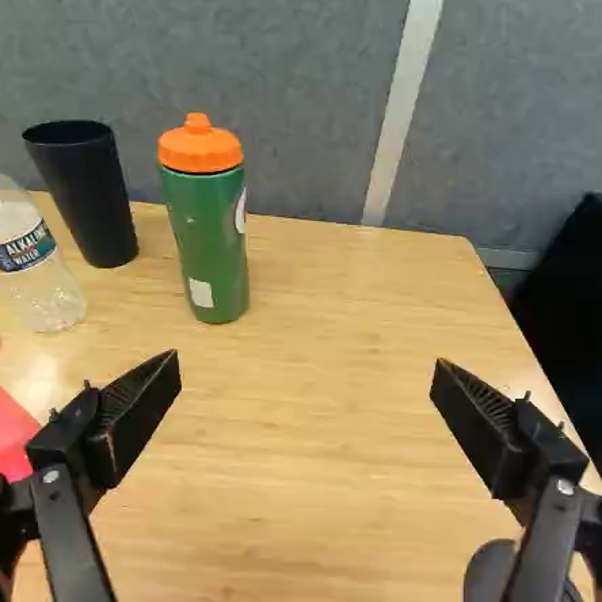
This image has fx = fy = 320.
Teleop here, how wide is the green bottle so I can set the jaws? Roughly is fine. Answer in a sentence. The green bottle is approximately 7 cm in width.
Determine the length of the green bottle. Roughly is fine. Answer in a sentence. A ruler laid along the green bottle would read about 21 cm.
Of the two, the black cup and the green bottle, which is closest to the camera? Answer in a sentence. Between the green bottle and the black cup, the nearer to the camera turns out to be the green bottle.
